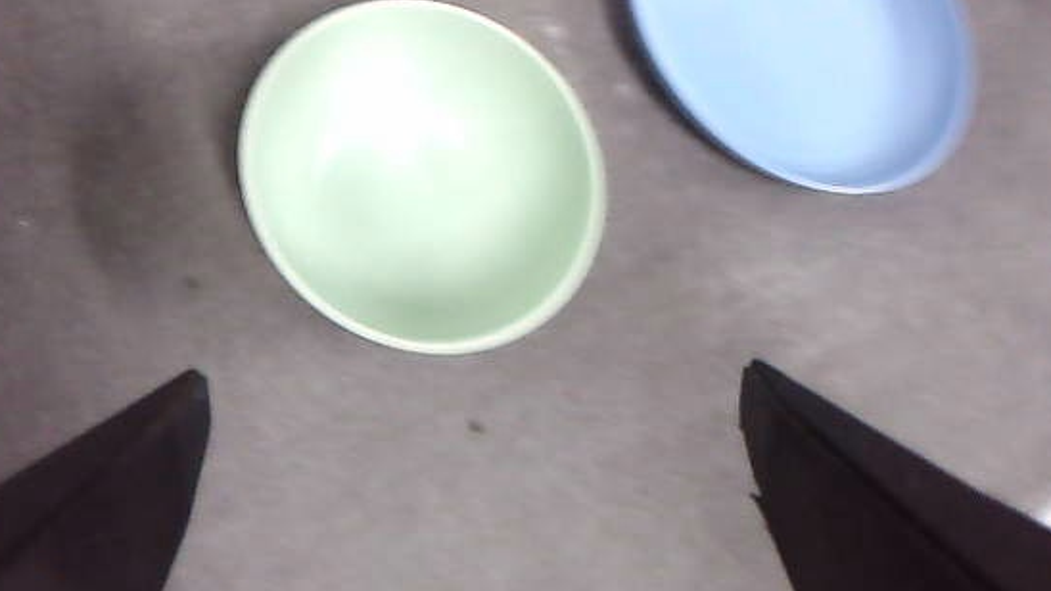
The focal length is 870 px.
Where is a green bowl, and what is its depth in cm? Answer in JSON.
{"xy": [422, 175], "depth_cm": 36.4}
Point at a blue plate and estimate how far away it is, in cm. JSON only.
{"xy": [798, 16], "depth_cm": 46.8}
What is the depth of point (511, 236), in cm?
35.3
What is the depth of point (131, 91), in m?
0.350
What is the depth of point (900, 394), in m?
0.416
